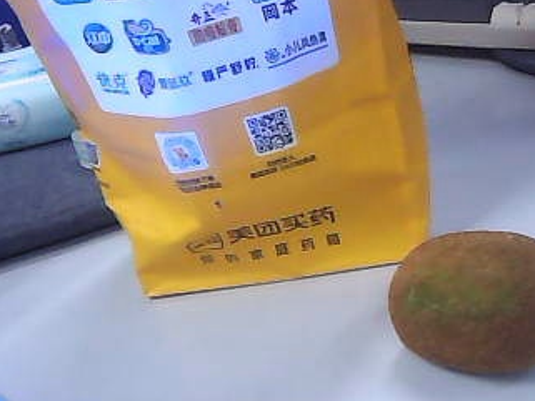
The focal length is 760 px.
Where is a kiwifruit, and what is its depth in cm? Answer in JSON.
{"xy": [482, 301], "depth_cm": 28.1}
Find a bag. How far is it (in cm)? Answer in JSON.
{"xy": [210, 70], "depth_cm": 30.6}
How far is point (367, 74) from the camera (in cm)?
32.7
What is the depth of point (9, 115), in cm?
54.1
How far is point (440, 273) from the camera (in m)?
0.29
